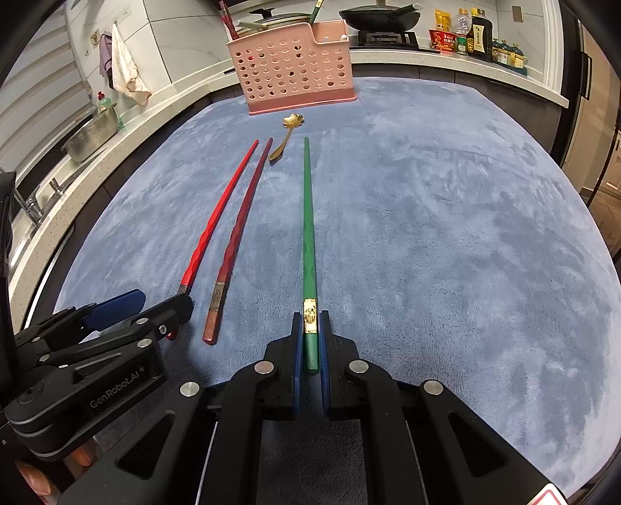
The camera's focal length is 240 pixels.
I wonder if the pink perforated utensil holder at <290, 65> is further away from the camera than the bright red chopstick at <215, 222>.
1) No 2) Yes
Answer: 2
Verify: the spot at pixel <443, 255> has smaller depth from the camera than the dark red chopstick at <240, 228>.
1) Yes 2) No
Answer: 1
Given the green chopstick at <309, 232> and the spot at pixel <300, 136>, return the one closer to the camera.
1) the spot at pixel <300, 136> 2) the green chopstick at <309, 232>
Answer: 2
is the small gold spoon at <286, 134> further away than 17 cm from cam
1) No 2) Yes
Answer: 2
